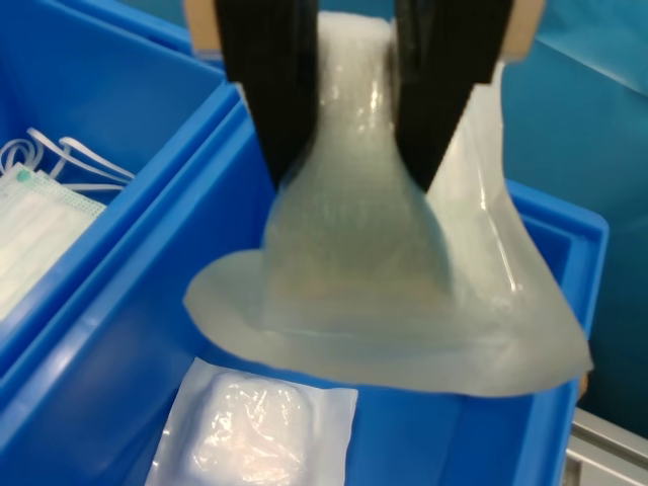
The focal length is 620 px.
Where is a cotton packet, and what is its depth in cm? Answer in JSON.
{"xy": [239, 429], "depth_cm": 26.5}
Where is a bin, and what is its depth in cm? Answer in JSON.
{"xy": [91, 399], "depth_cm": 20.1}
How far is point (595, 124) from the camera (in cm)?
38.4
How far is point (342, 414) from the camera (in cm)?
29.5
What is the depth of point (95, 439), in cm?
22.1
